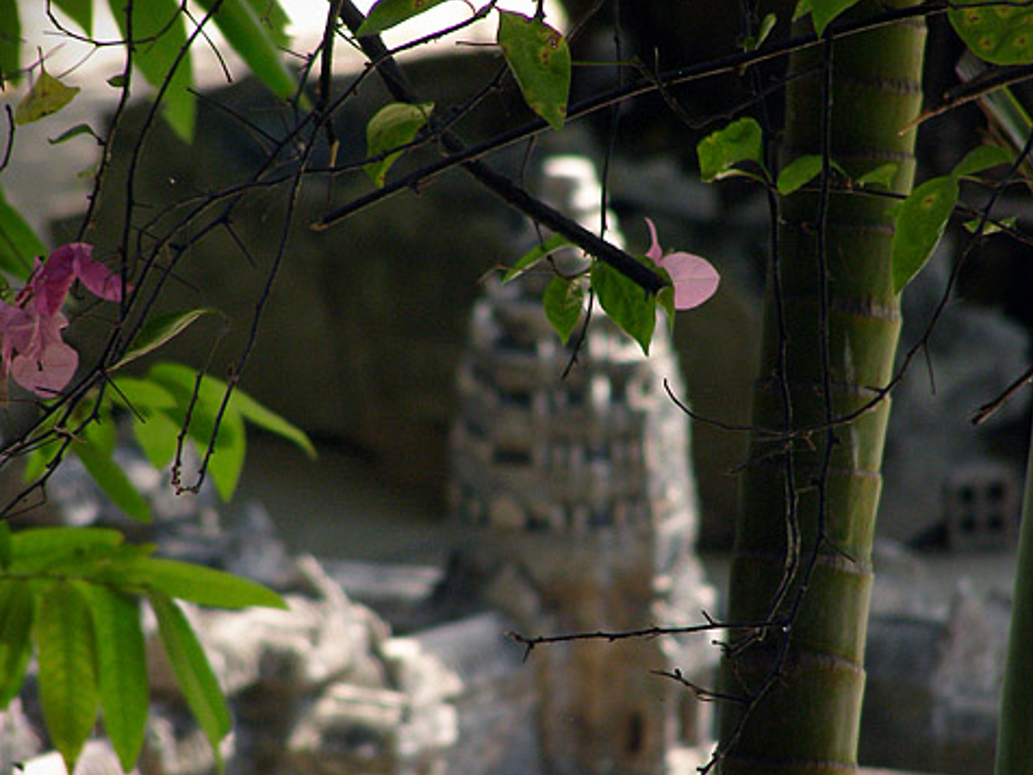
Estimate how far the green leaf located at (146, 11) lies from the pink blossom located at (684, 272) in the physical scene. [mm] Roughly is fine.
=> 283
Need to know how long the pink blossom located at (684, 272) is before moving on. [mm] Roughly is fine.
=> 36
